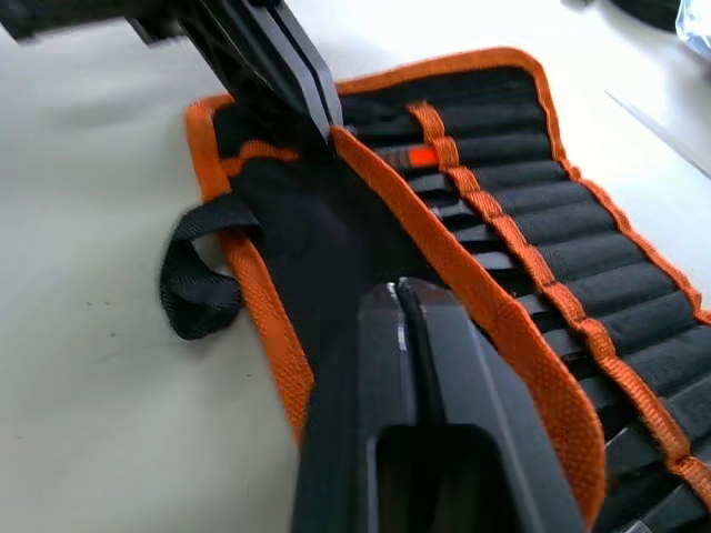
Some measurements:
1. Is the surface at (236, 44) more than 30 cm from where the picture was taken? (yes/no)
No.
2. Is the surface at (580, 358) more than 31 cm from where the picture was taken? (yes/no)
No.
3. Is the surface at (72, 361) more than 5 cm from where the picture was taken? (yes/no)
Yes.
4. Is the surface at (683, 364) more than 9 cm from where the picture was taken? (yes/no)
Yes.
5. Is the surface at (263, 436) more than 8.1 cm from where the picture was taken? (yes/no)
Yes.
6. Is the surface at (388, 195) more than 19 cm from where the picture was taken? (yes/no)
No.
